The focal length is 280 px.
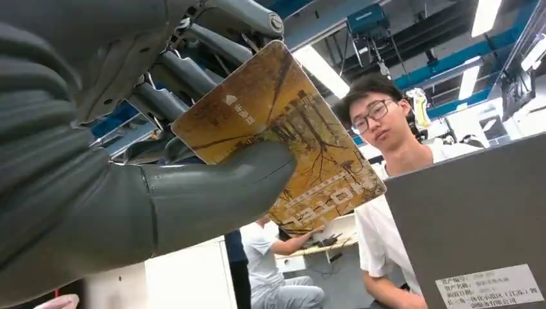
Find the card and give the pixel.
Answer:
(277,138)

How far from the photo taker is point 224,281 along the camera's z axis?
0.581 m
